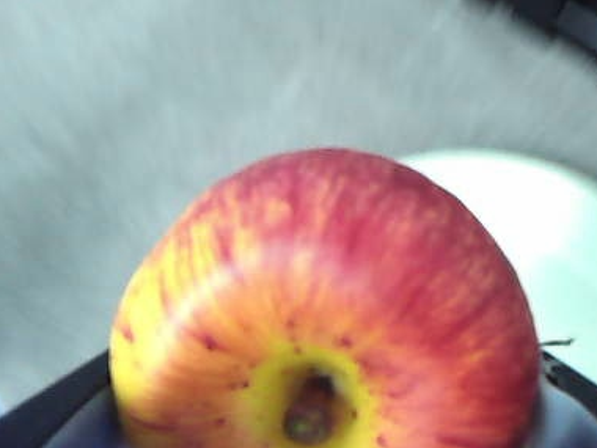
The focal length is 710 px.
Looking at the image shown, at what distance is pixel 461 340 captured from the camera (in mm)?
107

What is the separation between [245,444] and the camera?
0.117 metres

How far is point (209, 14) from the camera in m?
0.396

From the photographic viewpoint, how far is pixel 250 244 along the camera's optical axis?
0.109 m

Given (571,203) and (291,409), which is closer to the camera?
(291,409)

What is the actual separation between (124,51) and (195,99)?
59 mm

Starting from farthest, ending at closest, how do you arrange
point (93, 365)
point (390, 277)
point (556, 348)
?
point (556, 348) > point (93, 365) > point (390, 277)

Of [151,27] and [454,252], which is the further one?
[151,27]

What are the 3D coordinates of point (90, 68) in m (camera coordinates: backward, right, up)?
(-0.409, -0.118, 0.088)

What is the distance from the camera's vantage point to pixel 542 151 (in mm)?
314

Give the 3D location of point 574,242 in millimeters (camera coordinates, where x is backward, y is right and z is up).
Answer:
(-286, 113, -8)

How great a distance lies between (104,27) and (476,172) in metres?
0.239

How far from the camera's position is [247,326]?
0.109 m

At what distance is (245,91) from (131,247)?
0.100 metres

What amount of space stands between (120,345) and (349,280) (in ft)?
0.135

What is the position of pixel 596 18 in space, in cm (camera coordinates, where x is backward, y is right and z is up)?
(-28.7, 12.2, 8.5)

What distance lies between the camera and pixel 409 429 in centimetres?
11.1

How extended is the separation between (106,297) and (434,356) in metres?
0.278

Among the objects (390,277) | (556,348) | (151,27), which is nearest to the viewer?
(390,277)

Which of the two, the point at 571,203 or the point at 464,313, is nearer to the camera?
the point at 464,313

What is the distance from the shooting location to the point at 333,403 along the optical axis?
0.119 metres

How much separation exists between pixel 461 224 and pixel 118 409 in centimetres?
6.5

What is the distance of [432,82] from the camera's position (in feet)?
1.118
